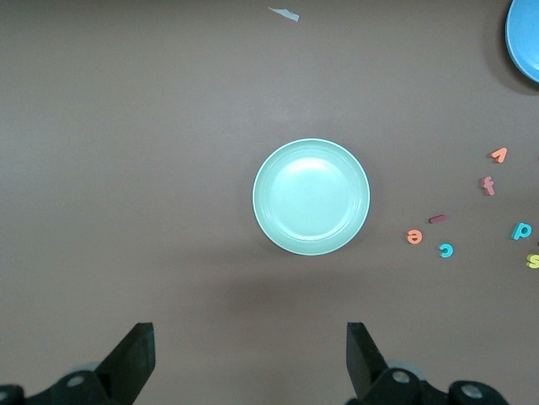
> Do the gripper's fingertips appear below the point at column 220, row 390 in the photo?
No.
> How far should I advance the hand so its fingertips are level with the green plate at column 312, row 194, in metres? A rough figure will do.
0.41 metres.
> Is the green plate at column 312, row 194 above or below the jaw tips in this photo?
Above.
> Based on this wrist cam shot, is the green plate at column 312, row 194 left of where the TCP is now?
No.
